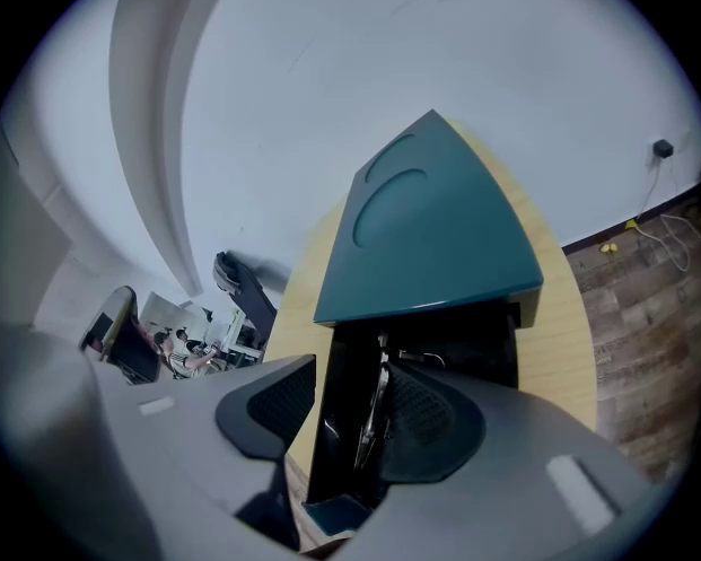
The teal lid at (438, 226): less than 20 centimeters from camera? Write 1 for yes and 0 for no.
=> 1
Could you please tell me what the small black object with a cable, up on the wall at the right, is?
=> It looks like a plug or power adapter.
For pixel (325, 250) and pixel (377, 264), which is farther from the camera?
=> pixel (325, 250)
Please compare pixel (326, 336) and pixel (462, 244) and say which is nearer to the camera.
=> pixel (462, 244)
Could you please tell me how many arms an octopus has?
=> Eight arms
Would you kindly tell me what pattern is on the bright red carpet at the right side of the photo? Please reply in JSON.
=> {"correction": "The floor at the right is not a bright red carpet; it has a brownish-grey wood-plank look."}
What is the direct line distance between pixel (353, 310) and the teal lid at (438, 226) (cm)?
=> 8.0
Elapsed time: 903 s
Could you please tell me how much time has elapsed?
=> 903 seconds
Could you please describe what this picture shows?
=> A wide-angle view past two gripper fingers shows a box with a dark interior on a rounded wooden surface, with a pale wall behind it and people in the background at the left.
